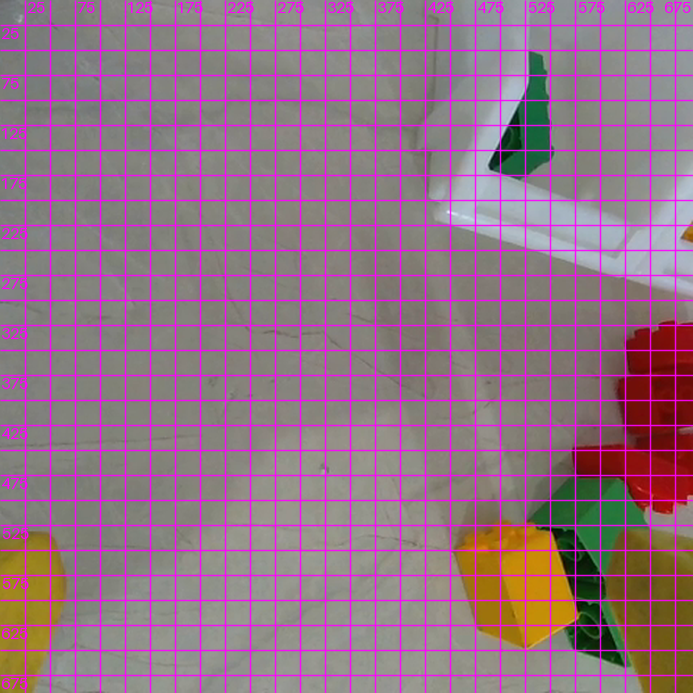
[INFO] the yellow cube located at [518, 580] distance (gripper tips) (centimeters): 17.3
